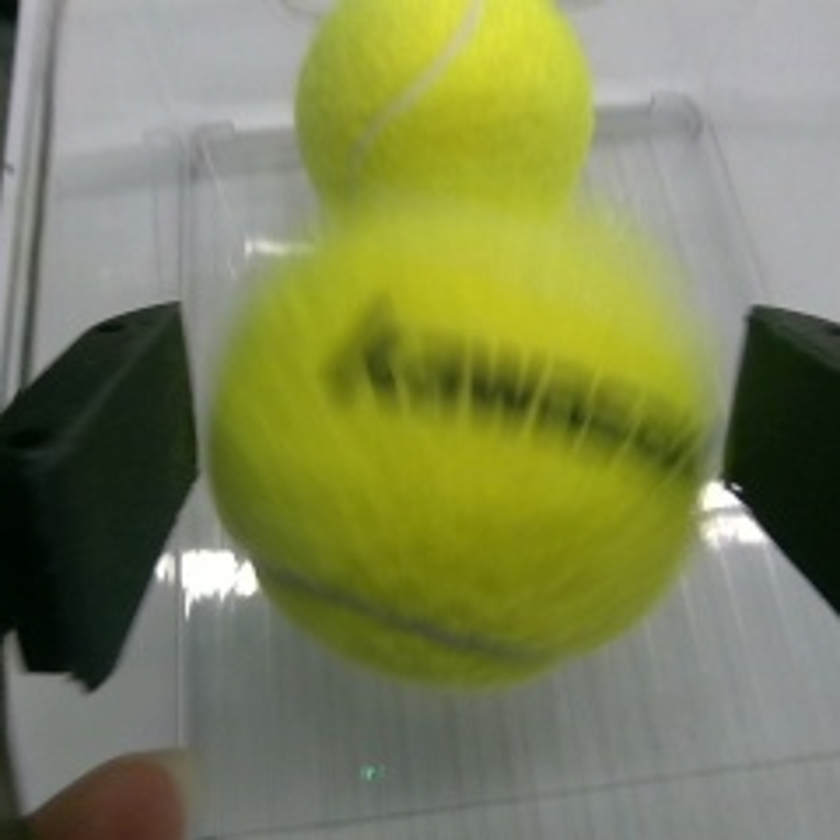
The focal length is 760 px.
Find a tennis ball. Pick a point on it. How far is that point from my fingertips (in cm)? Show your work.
Where the fingertips would meet: at (446, 387), depth ≈ 10.8 cm
Tennis ball: at (446, 85), depth ≈ 13.9 cm
Forward = object depth - fingertip depth = 13.9 - 10.8 = 3.1 cm
Right of the fingertips ≈ 0.1 cm
Down from the fingertips ≈ -5.7 cm
Total distance = √(forward² + right² + down²) = √(3.1² + 0.1² + (-5.7)²) = 6.5 cm
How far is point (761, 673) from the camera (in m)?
0.160
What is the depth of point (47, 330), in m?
0.195
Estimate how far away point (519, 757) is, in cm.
15.2
